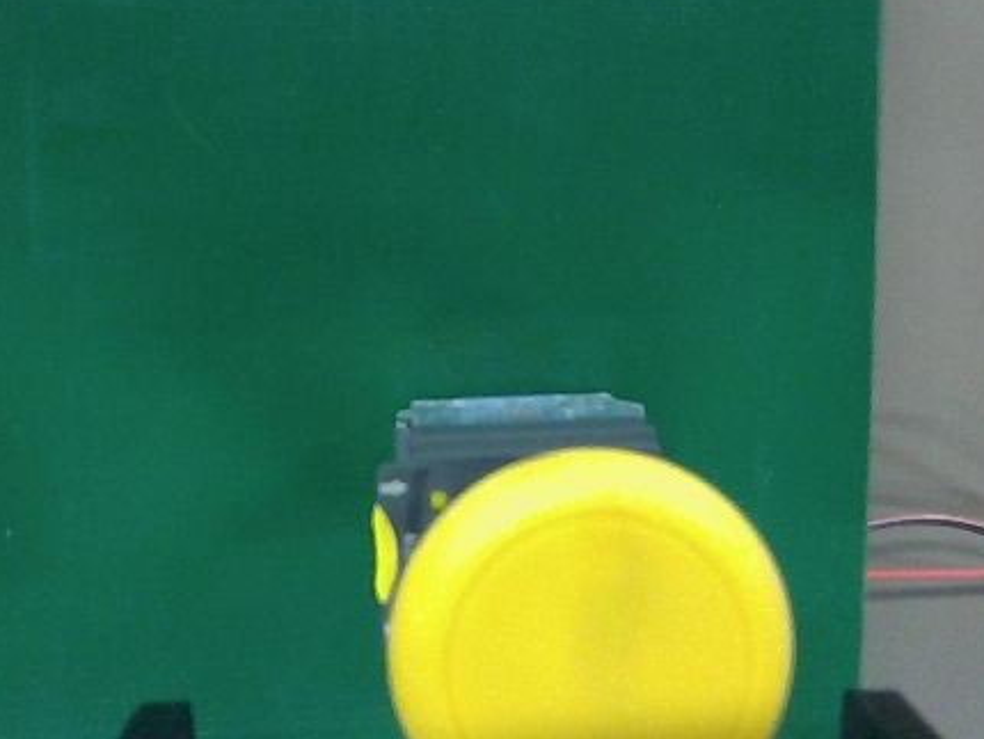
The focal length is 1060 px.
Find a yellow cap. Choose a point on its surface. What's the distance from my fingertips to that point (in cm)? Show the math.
Where the fingertips would meet: pixel (510, 719), depth ≈ 16.0 cm
Yellow cap: pixel (593, 634), depth ≈ 12.3 cm
Ahead = object depth - fingertip depth = 12.3 - 16.0 = -3.7 cm
Right of the fingertips ≈ 0.7 cm
Down from the fingertips ≈ -2.3 cm
Distance = sqrt(ahead^2 + right^2 + down^2) = sqrt((-3.7)^2 + 0.7^2 + (-2.3)^2) = 4.4 cm
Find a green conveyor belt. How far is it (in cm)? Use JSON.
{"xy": [332, 106], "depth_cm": 16.2}
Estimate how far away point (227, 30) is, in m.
0.16
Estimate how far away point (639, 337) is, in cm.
16.9
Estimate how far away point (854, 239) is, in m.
0.17
